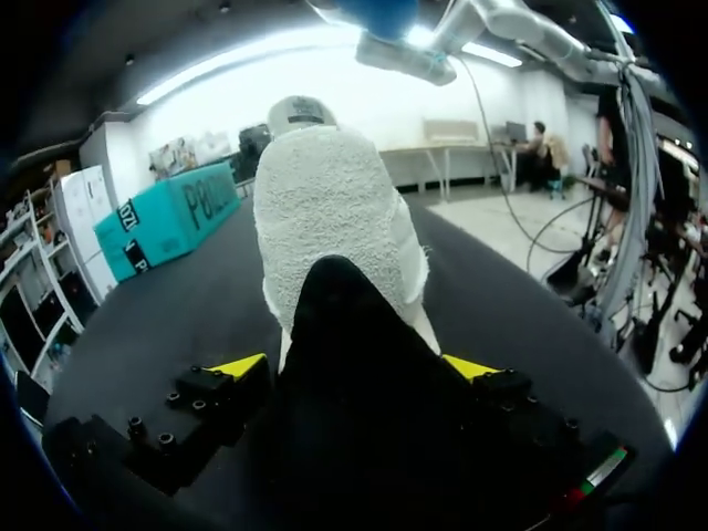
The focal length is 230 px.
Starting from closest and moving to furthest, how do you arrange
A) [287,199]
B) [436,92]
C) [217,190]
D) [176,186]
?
[287,199] → [176,186] → [217,190] → [436,92]

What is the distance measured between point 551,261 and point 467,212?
1.212 metres

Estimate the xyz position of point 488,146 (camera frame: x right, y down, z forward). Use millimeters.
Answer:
(1964, -1836, 2671)

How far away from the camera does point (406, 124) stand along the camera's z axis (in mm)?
2789

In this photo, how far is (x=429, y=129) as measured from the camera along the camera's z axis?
288.6 centimetres

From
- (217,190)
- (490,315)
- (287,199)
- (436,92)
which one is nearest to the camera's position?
(287,199)

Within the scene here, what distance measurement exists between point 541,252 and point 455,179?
227.1 centimetres

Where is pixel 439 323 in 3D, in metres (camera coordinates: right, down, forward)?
(0.057, 0.035, 0.147)

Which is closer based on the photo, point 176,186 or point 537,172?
point 176,186

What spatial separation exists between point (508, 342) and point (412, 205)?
11.63 inches

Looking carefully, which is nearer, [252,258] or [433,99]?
[252,258]

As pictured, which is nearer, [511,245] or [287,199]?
[287,199]

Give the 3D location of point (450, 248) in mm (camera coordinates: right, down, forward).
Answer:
(100, -24, 230)

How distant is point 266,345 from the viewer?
15.4 centimetres

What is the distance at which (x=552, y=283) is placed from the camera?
688 mm

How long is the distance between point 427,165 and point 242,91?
285.3cm

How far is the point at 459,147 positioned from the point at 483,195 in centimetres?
80.3

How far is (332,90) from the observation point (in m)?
2.364

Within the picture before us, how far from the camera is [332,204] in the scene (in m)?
0.085

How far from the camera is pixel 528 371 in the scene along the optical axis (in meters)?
0.098

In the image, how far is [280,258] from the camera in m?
0.088

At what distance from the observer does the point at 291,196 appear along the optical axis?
0.088m

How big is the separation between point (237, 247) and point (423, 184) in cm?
342.8
